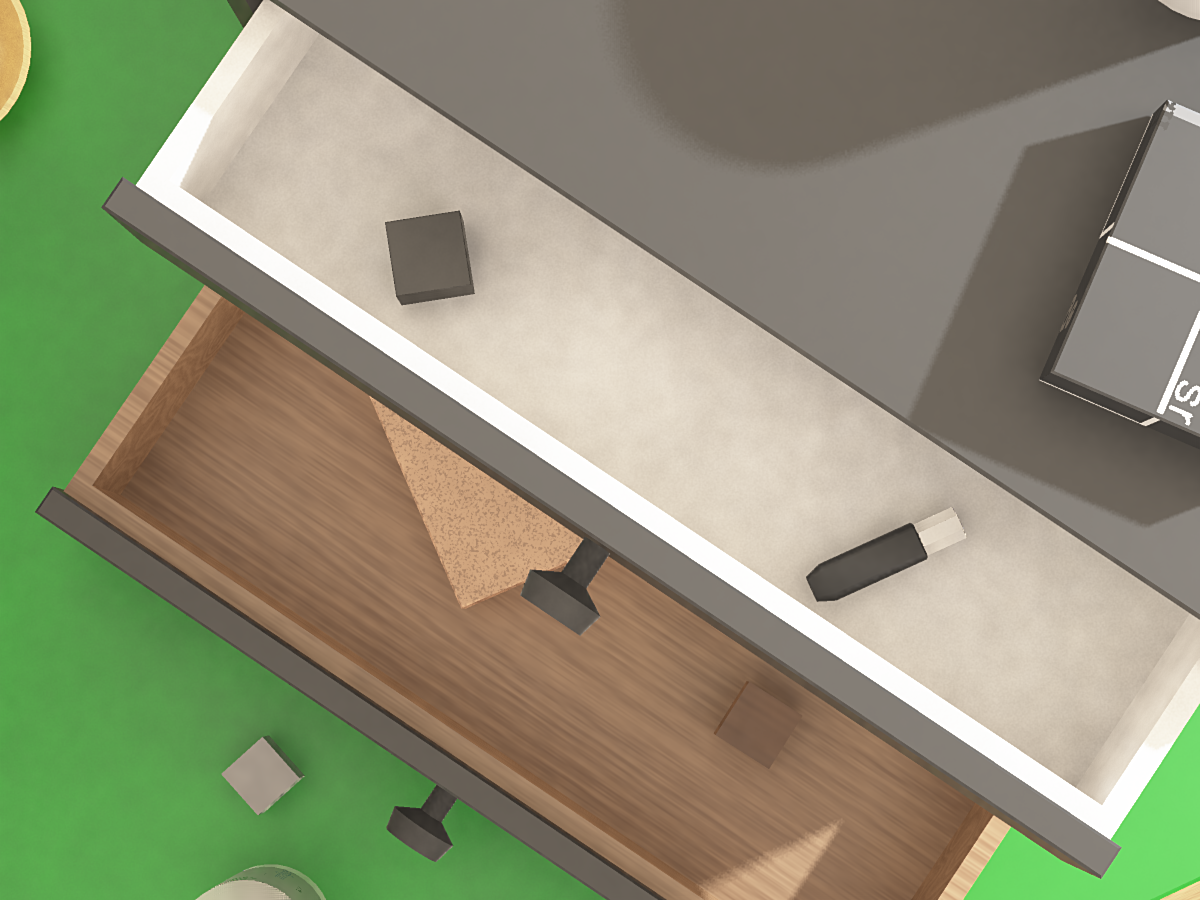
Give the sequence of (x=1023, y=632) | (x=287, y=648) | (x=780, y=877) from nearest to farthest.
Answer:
(x=1023, y=632), (x=287, y=648), (x=780, y=877)

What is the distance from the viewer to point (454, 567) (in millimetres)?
1173

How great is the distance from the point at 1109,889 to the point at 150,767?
1.311 ft

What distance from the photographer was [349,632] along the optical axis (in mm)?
1200

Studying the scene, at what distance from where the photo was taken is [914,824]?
119.4 centimetres

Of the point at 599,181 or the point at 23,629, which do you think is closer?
the point at 599,181

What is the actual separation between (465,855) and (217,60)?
0.35 m

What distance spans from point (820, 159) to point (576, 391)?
0.456ft

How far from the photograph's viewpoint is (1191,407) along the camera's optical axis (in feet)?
2.91

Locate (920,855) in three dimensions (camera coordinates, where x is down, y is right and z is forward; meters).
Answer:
(0.165, 0.131, 1.193)

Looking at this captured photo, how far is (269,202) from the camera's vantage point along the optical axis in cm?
101.4

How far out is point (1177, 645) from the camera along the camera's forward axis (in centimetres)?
98.7

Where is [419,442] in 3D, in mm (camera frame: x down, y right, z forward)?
(-3, -73, 1177)

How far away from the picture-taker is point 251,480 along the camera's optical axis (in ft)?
3.95

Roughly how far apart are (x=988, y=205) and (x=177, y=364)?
1.216 feet

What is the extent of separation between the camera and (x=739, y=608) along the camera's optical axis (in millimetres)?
923

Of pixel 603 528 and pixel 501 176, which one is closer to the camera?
pixel 603 528
